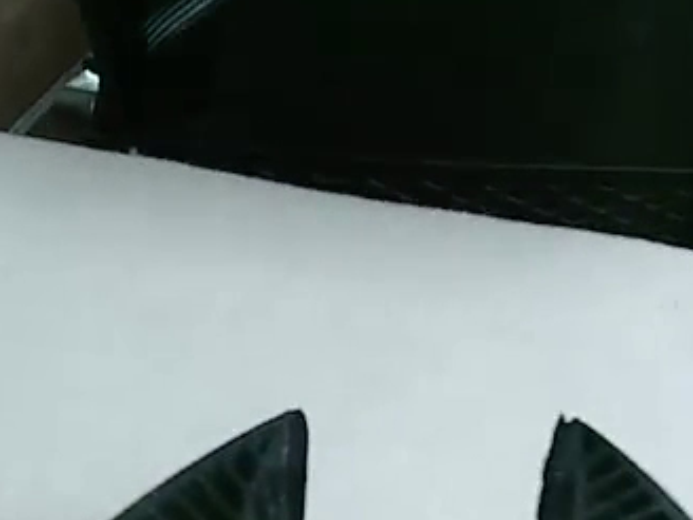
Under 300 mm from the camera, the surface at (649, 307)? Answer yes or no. no
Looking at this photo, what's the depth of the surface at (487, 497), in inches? roughly 11.5 in
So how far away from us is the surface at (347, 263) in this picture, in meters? roughly 0.404 m
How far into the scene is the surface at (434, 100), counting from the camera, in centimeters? roughly 53.7 cm
